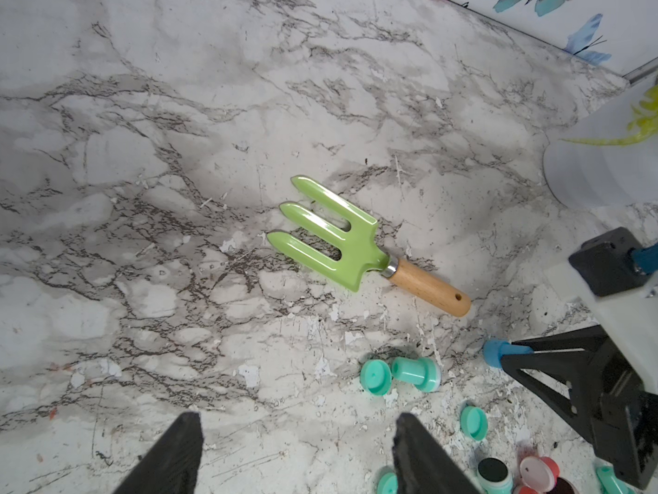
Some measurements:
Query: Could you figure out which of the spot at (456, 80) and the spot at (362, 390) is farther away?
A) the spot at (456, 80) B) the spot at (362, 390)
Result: A) the spot at (456, 80)
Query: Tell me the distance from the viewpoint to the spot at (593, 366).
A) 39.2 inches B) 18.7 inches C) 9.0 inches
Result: C) 9.0 inches
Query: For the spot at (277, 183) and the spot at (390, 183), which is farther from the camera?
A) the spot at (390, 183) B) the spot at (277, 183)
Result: A) the spot at (390, 183)
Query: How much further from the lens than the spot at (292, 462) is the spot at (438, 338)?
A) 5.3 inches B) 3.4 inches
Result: B) 3.4 inches
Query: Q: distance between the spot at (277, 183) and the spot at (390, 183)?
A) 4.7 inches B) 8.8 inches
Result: A) 4.7 inches
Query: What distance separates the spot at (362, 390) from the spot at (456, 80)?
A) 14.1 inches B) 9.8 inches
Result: A) 14.1 inches
